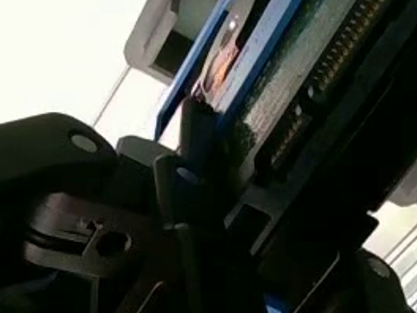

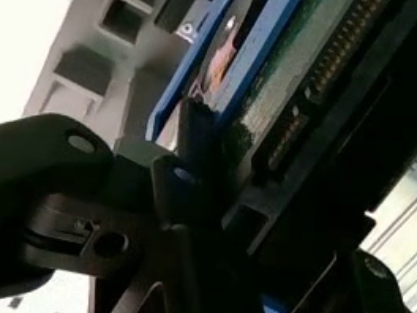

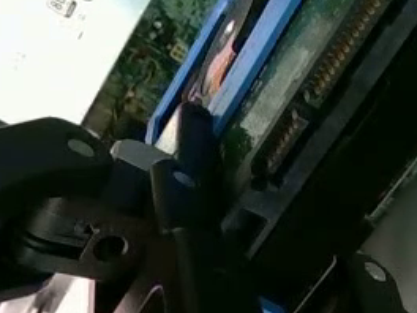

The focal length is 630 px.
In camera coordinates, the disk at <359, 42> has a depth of 0.11 m.
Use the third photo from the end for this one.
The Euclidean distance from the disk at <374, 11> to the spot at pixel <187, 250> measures 0.05 m.
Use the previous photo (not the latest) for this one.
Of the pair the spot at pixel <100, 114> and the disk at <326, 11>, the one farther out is the spot at pixel <100, 114>.
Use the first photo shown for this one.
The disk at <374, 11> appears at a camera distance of 0.11 m.
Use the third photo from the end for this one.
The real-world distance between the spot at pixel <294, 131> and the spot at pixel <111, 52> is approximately 0.26 m.
